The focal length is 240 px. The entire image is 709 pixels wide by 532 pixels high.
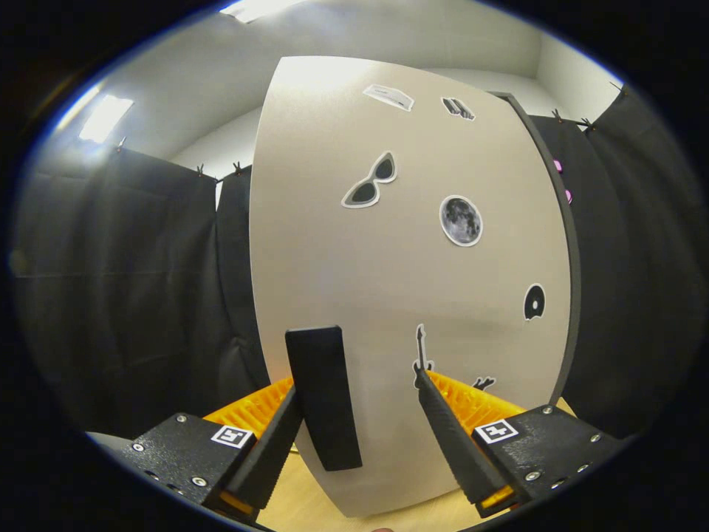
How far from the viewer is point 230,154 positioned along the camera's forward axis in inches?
54.48

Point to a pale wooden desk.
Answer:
(312, 510)

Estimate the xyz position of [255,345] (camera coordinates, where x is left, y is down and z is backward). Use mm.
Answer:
(503, 451, -1085)

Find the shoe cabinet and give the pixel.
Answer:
(401, 295)

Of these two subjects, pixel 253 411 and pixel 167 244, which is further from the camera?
pixel 167 244

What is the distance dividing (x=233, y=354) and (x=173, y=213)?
34.52 inches

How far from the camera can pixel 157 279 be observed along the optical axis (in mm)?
835

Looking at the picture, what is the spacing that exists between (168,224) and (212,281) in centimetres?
42.6

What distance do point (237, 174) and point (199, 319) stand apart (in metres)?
0.925

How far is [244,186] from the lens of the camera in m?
1.158

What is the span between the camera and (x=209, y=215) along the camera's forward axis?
3.828 feet

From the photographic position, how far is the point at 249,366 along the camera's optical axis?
41.08 inches

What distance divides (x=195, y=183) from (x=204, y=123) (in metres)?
1.132

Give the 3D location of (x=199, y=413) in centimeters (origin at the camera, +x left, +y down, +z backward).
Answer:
(77.4, 80.8, -77.6)

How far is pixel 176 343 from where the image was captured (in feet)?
2.776

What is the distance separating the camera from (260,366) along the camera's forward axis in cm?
104.9

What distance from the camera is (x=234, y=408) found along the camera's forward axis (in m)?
0.090

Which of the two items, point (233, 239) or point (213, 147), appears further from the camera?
point (213, 147)
